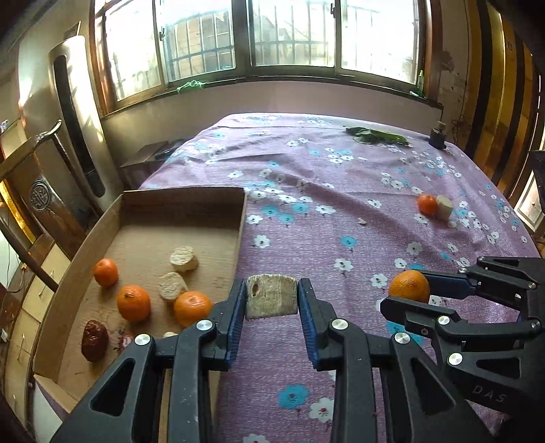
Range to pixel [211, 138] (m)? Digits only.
0.498

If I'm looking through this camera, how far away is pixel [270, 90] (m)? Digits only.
1.093

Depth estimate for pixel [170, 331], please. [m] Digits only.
0.162

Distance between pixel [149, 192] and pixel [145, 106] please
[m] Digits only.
1.519

